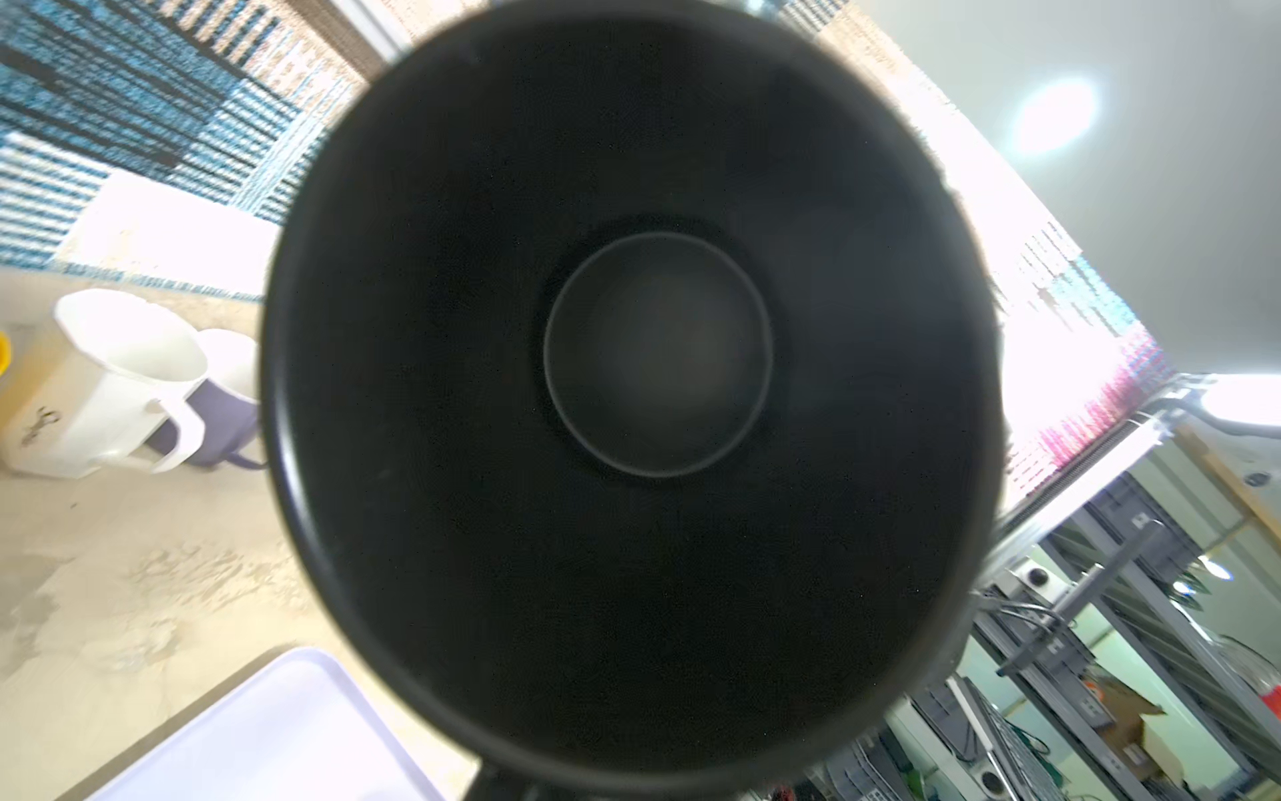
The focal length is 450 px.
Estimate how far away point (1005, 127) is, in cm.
68.1
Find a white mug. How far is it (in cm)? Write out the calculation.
Position in the image: (109, 371)
Edges: (103, 290), (103, 464)
Apparent size = 464 - 290 = 174 px
Actual size: about 11.5 cm
Distance from the camera = focal length * actual size / apparent size = 450 * 11.5 / 174 = 29.7 cm
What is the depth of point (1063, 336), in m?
0.69
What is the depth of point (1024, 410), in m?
0.71
